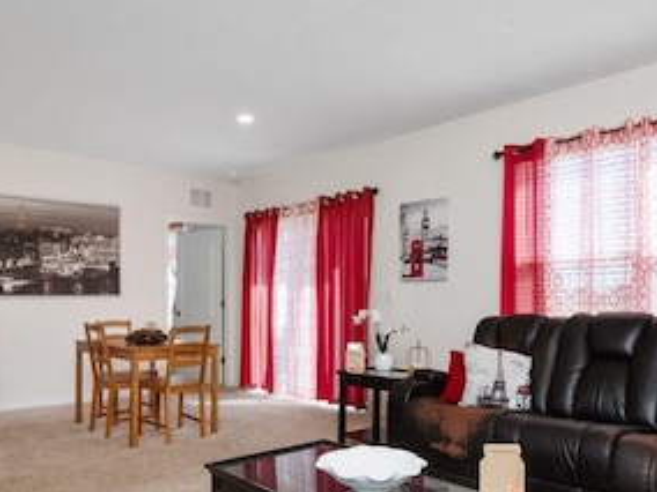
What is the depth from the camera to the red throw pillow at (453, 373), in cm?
358.8
